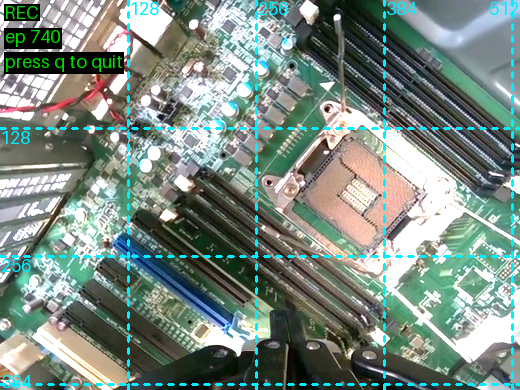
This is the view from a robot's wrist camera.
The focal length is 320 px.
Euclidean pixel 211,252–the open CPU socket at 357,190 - 95 mm
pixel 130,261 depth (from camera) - 212 mm
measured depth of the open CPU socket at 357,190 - 195 mm
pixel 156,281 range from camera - 213 mm
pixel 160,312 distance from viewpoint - 216 mm
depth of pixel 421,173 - 192 mm
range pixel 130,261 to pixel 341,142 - 155 mm
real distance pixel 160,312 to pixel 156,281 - 22 mm
